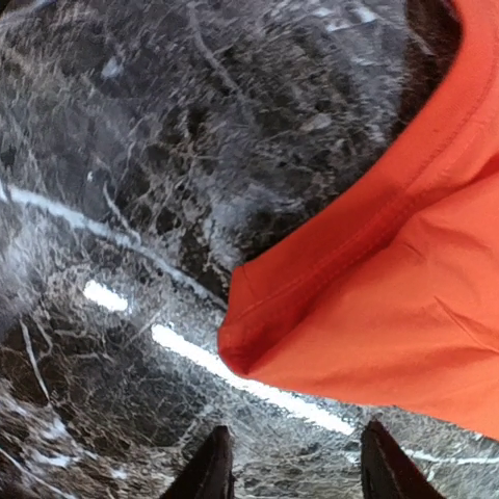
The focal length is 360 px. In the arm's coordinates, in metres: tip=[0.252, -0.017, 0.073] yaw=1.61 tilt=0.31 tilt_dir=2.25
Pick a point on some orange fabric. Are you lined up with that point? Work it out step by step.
Orange fabric: pixel (456, 291)
Where the gripper would land: (270, 368)
Gap right in the picture ≈ 0.090 m
Gap up in the picture ≈ 0.018 m
Picture right, in the arm's axes = (cos(yaw), sin(yaw)) = (cos(1.61), sin(1.61)) = (-0.039, 0.999)
Picture up, in the arm's axes = (-sin(yaw), cos(yaw)) = (-0.999, -0.039)
Move = gap right × picture right + gap up × picture up = 0.090 × (-0.039, 0.999) + 0.018 × (-0.999, -0.039) = (-0.021, 0.089) m
Goal = tip + move = (0.252, -0.017) + (-0.021, 0.089) = (0.231, 0.072) m
Distance to move = √((-0.021)² + 0.089²) = 0.091 m
Lined up (within 0.02 m)? 0.091 ≥ 0.02, so no
